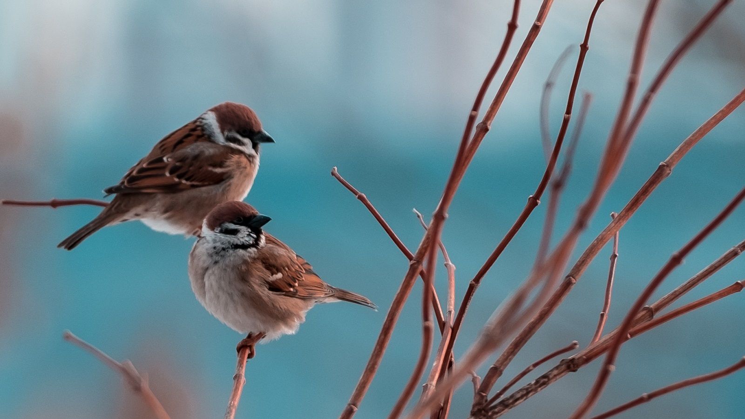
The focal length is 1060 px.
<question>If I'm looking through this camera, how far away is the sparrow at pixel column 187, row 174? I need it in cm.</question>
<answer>55.5 centimetres</answer>
